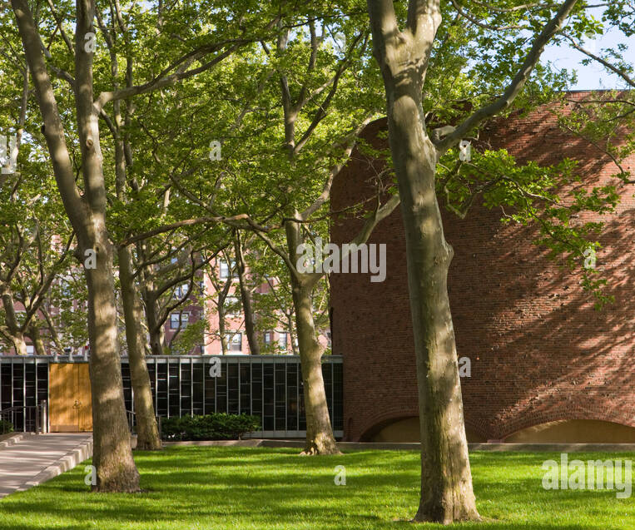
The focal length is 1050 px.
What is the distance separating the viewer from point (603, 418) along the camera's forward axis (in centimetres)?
3021

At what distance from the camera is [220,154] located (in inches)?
1038

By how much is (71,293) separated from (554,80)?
27150mm

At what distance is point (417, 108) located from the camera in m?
13.2

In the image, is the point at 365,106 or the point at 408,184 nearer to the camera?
the point at 408,184

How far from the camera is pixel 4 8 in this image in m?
25.7

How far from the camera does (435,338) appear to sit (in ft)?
42.1

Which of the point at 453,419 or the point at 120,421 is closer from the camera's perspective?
the point at 453,419

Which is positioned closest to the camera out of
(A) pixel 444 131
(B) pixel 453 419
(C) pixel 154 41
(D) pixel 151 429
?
(B) pixel 453 419

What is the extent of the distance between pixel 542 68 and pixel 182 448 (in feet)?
48.5

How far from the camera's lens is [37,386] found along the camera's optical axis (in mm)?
38841

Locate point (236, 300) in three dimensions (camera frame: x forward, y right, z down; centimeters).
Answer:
(6459, -497, 222)

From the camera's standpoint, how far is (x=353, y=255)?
33.2 metres

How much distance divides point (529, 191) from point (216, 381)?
22057 mm

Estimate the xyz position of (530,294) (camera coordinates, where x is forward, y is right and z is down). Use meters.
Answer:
(31.01, 6.35, 0.89)

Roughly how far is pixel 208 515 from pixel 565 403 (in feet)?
61.1

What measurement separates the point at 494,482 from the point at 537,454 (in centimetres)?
872

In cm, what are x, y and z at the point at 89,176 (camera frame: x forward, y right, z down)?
(1781, -385, -149)

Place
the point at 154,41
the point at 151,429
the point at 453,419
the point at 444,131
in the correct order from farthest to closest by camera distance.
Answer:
the point at 151,429
the point at 154,41
the point at 444,131
the point at 453,419

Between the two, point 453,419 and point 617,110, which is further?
point 617,110

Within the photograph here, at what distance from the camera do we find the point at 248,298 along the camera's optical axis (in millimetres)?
44337

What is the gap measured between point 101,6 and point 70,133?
705 centimetres

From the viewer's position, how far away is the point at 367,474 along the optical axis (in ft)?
67.1
